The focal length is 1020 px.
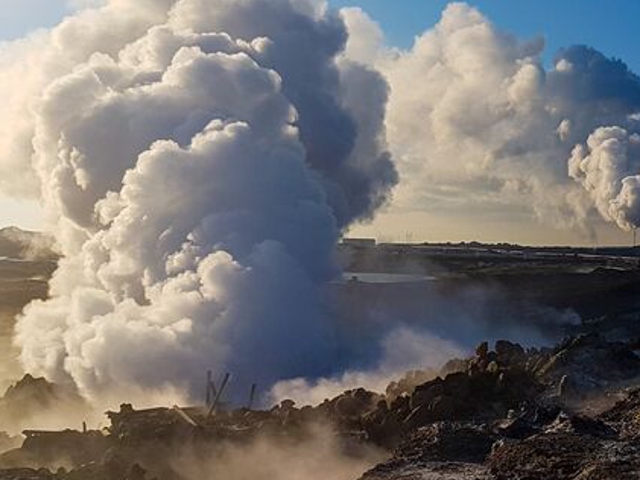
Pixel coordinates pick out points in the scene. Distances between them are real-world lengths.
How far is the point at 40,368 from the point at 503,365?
25976 mm

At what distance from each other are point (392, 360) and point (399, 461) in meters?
22.4

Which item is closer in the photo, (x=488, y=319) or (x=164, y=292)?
(x=164, y=292)

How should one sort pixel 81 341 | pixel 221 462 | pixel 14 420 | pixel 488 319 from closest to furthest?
pixel 221 462 → pixel 14 420 → pixel 81 341 → pixel 488 319

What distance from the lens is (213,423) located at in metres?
31.9

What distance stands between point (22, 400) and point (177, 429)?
12783mm

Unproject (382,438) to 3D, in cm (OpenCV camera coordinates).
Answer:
(181, 578, 2976)

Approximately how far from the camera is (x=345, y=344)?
50.3 metres

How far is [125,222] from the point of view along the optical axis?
167ft

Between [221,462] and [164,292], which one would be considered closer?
[221,462]

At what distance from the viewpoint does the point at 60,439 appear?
29.7 m

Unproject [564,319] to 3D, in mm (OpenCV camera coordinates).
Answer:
(14477, 4726, 60344)

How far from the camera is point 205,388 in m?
41.1

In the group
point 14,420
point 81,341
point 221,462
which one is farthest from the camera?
point 81,341

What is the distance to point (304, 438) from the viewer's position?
30.3 meters

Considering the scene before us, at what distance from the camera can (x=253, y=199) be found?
5029cm

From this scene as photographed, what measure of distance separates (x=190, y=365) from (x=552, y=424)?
61.9 feet

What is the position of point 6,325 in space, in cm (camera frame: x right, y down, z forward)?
(-2244, 617, 7379)

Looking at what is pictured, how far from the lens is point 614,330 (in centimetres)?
5096

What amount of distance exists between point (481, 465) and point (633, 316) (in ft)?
106

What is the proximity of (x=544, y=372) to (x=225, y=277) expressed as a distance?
15.7 metres

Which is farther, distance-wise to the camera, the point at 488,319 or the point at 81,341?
the point at 488,319

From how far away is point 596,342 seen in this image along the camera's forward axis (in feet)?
119
